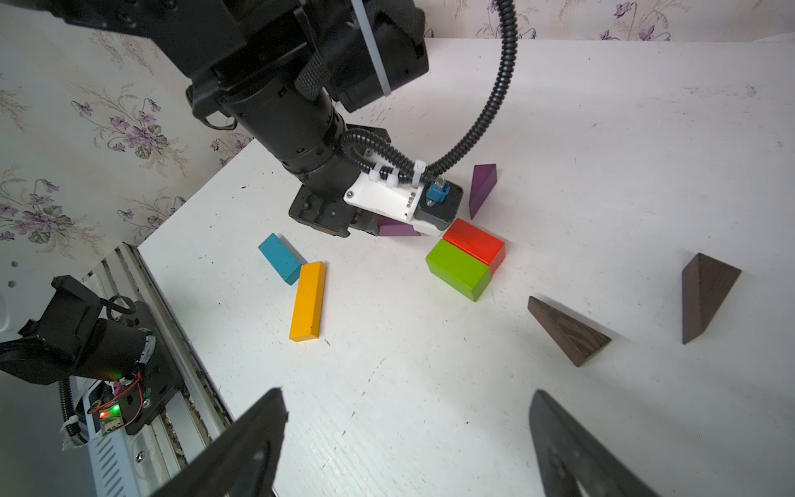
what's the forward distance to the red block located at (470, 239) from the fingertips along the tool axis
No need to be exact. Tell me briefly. Estimated 205 mm.
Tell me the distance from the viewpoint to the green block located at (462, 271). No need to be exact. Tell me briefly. Approximately 280 mm.
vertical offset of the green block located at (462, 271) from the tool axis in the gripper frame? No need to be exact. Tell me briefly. The gripper should go 58 mm down.
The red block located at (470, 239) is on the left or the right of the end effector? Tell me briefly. Right!
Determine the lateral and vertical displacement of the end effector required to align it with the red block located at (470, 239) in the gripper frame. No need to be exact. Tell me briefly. Shift 73 mm right and 37 mm down.
